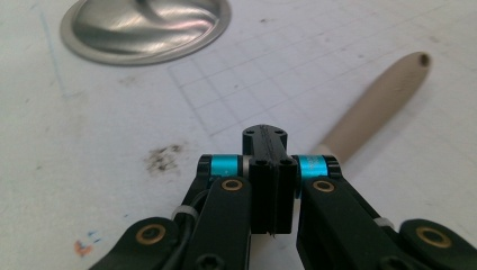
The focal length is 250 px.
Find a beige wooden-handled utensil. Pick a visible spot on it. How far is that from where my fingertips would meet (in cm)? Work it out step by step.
Where the fingertips would meet: pixel (259, 151), depth ≈ 11.4 cm
Beige wooden-handled utensil: pixel (395, 87), depth ≈ 15.7 cm
Ahead = object depth - fingertip depth = 15.7 - 11.4 = 4.3 cm
Right of the fingertips ≈ 9.2 cm
Down from the fingertips ≈ -3.8 cm
Total distance = √(ahead² + right² + down²) = √(4.3² + 9.2² + (-3.8)²) = 10.8 cm
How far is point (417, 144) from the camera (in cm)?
14.3
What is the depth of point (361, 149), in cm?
14.1
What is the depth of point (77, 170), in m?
0.131
